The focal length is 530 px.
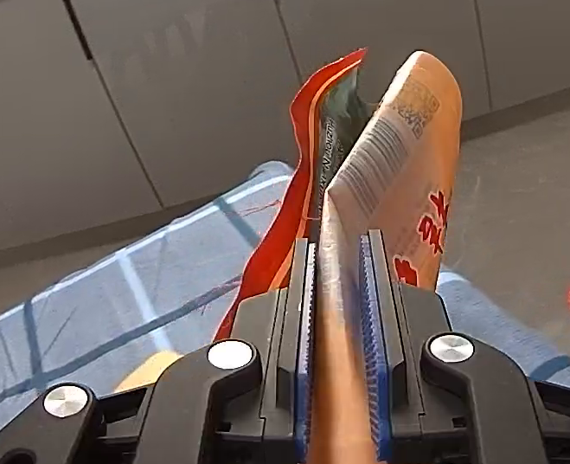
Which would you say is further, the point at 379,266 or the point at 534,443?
the point at 379,266

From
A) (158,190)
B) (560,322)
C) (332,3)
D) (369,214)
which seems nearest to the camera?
(369,214)

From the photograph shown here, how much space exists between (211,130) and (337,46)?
346 mm

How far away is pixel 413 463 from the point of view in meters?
0.08

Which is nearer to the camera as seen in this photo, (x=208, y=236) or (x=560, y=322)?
(x=208, y=236)

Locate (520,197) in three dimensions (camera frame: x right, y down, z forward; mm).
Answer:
(506, -60, 1080)

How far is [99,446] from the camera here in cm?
7.3

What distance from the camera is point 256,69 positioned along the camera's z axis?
111.8 centimetres

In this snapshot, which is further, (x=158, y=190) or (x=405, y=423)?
(x=158, y=190)

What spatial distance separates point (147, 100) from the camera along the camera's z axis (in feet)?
3.78

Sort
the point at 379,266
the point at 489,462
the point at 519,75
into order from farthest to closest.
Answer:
the point at 519,75 → the point at 379,266 → the point at 489,462

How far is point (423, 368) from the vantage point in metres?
0.08

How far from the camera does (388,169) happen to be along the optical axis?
15.5 centimetres

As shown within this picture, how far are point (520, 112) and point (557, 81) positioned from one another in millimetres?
125

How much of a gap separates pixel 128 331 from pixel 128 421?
13.32 inches

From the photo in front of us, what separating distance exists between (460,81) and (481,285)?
0.50m

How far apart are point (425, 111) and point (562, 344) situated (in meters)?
0.79

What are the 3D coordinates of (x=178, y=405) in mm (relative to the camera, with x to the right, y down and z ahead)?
(-15, 26, 74)

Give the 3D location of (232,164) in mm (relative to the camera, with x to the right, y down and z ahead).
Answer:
(-126, -158, 1267)

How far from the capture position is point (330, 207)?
5.44 inches

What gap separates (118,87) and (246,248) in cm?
83.9

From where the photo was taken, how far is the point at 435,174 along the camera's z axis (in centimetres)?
16.9

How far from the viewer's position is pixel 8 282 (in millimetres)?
1432
